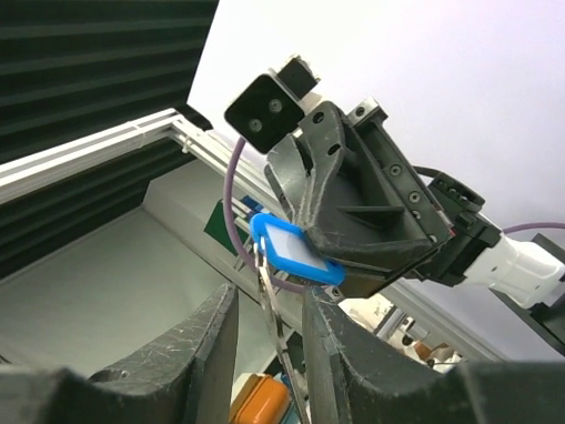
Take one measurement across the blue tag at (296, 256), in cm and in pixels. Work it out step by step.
Actual size: about 3.6 cm
Endpoints: (253, 217), (328, 285)
Size in pixels = sqrt((328 - 253)^2 + (285 - 217)^2) = 101 px
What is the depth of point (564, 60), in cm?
48.6
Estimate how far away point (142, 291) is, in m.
3.35
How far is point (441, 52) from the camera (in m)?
0.54
